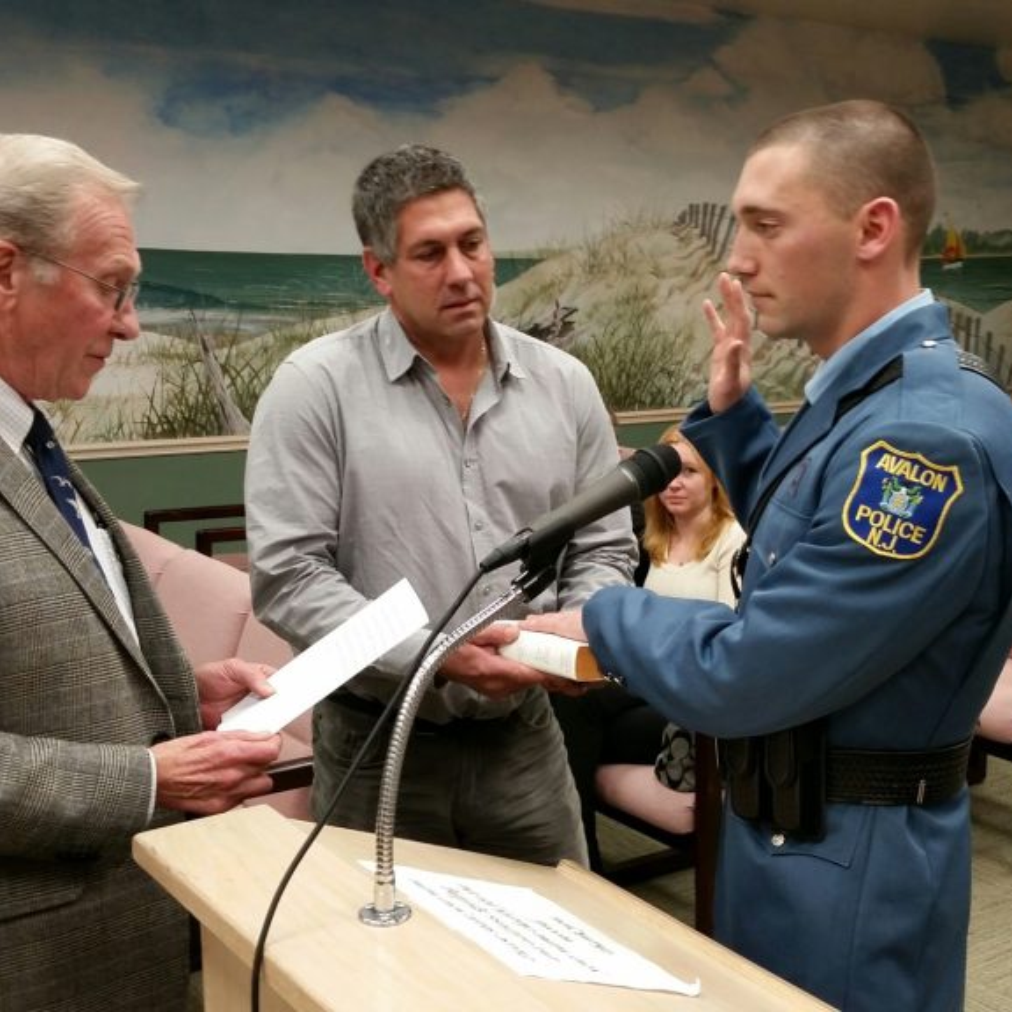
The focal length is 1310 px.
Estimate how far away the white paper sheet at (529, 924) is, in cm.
113.1
